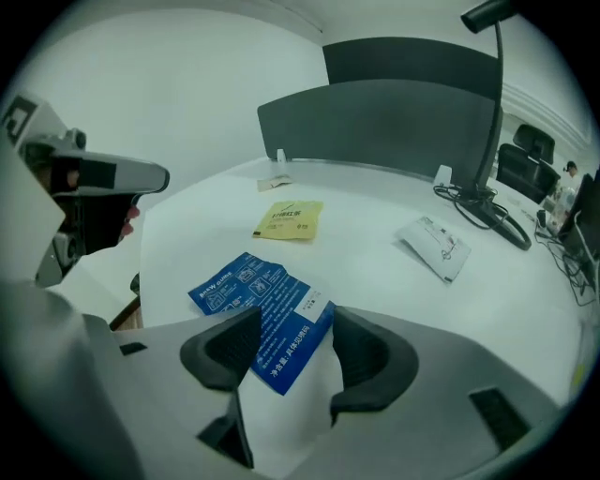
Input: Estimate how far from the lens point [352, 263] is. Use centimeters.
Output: ~14.4cm.
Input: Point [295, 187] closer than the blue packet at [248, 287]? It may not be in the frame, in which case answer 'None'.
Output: No.
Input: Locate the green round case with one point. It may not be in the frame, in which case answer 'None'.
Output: None
